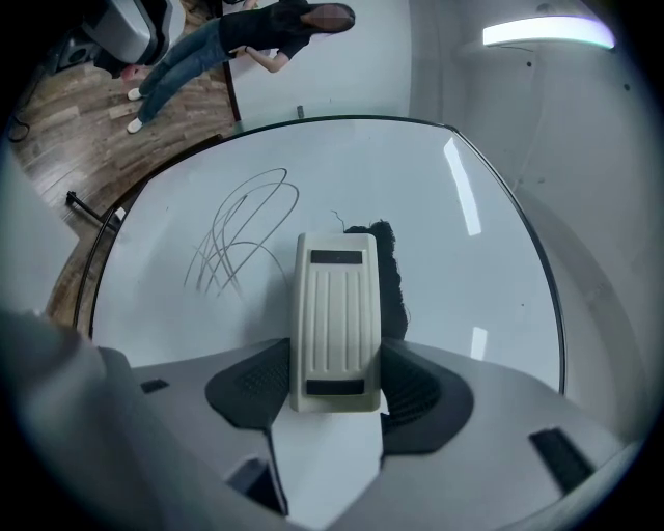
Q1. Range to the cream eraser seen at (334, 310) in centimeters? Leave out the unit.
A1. 8.9

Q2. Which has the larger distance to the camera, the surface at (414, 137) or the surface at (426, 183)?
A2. surface at (414, 137)

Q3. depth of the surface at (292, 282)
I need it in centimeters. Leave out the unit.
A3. 12.7

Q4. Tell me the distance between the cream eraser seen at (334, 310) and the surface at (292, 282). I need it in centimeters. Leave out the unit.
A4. 5.3

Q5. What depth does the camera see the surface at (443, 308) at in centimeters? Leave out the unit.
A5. 11.2

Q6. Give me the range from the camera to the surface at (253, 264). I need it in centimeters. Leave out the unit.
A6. 13.5

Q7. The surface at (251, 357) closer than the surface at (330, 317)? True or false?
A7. true

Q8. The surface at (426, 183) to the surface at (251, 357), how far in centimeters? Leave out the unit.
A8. 23.8

